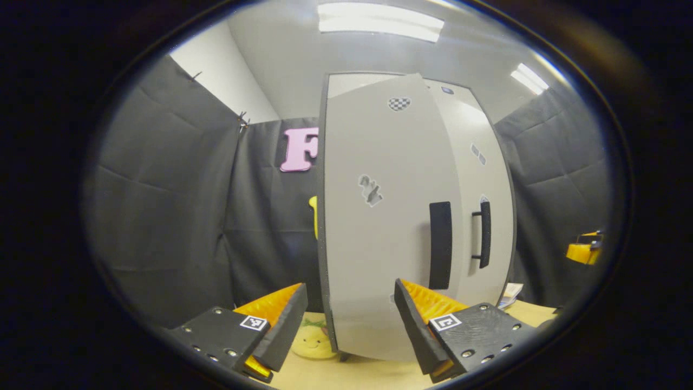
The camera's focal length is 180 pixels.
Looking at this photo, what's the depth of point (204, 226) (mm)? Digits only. 677
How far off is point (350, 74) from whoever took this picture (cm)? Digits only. 46.2
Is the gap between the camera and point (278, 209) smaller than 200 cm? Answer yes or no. Yes.
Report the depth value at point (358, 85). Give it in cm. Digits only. 43.5
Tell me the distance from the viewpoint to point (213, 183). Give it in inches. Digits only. 30.8
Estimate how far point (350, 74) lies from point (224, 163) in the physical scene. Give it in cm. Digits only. 92.5
